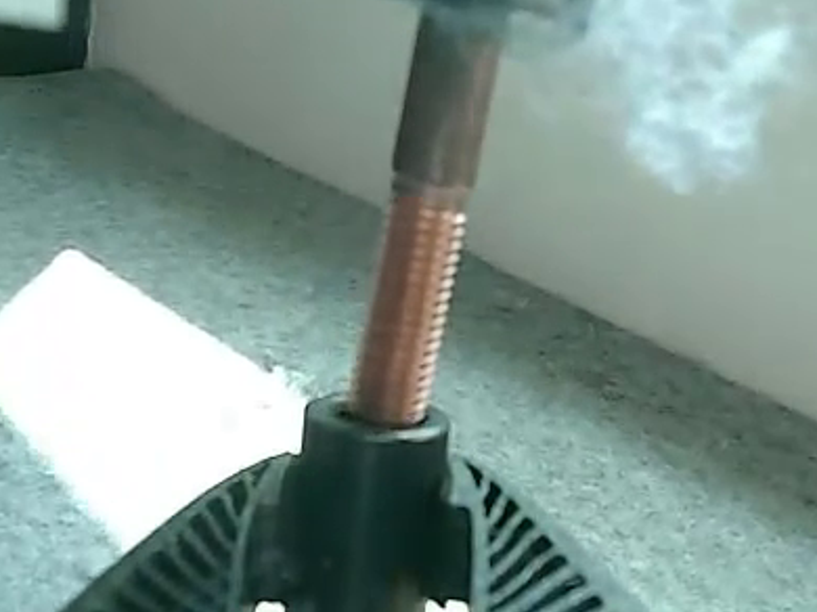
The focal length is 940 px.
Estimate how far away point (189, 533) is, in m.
0.106
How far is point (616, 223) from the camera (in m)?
0.502
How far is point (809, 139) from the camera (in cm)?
43.3
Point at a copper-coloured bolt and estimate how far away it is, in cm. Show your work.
Location: (453, 76)
Endpoints: (385, 424), (461, 28)
Span in pixels = sqrt((461 - 385)^2 + (424 - 28)^2) = 403 px
Actual span: about 4.5 cm
Depth = focal length * actual span / span in pixels = 940 * 4.5 / 403 = 10.5 cm
